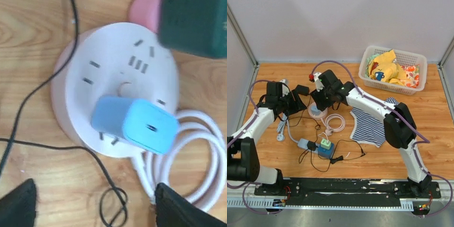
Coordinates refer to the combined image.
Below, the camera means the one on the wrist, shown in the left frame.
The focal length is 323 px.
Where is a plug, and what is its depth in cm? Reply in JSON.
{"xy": [136, 121], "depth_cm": 19.7}
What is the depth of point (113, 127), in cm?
20.4
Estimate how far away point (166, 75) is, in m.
0.254
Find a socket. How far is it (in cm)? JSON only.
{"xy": [109, 65], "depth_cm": 23.1}
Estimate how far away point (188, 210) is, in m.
0.104
